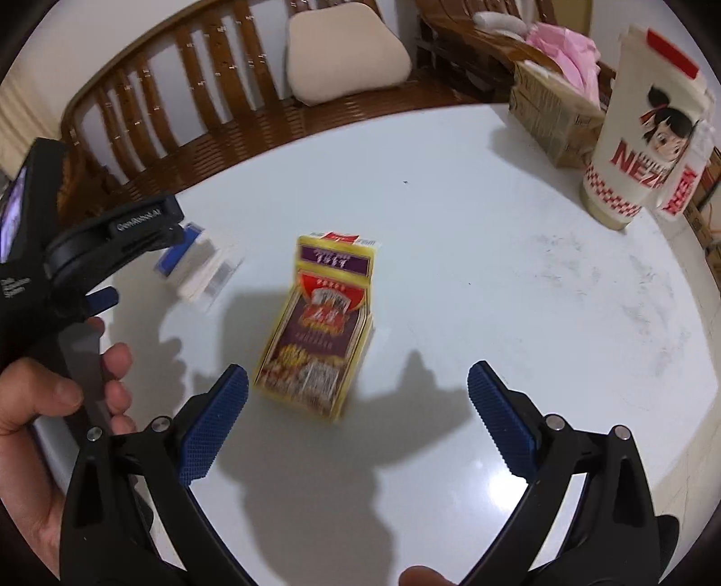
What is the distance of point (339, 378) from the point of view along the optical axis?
14.9 cm

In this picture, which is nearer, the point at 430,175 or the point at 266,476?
the point at 266,476

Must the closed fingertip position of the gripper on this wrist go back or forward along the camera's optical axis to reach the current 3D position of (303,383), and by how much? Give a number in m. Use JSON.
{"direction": "forward", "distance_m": 0.020}

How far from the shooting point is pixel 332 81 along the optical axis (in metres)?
0.704

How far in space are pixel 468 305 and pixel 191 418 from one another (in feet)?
0.553

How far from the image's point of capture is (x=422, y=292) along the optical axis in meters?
0.186

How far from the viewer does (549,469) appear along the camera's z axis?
0.046m

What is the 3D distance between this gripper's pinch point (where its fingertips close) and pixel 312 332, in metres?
0.044

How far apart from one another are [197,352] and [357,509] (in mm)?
166

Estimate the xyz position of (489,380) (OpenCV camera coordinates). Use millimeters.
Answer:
(49, 34, 93)

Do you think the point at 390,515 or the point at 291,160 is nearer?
the point at 390,515

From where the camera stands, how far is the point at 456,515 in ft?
0.384

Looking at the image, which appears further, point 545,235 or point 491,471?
point 545,235

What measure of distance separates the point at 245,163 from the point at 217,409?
30.7 cm

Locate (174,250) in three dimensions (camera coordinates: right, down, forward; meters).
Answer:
(-0.180, -0.038, 0.222)

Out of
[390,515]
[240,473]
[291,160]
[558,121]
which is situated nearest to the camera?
[390,515]

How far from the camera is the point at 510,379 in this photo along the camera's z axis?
15.0 cm

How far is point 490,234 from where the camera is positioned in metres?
0.198

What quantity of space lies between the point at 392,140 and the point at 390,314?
199 mm

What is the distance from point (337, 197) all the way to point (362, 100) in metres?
0.740

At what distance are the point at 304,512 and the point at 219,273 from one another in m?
0.190

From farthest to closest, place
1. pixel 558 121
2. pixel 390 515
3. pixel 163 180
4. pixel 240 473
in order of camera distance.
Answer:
1. pixel 163 180
2. pixel 558 121
3. pixel 240 473
4. pixel 390 515

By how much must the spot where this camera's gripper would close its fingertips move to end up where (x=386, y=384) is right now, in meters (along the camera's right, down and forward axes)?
(0.015, 0.022, 0.033)

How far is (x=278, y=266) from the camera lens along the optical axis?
21.5 cm

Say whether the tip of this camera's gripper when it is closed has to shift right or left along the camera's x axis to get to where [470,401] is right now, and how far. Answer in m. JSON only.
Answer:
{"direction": "right", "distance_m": 0.065}

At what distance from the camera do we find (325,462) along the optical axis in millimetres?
145

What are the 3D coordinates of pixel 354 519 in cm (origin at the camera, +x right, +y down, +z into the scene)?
(-0.4, 13.9, 12.5)
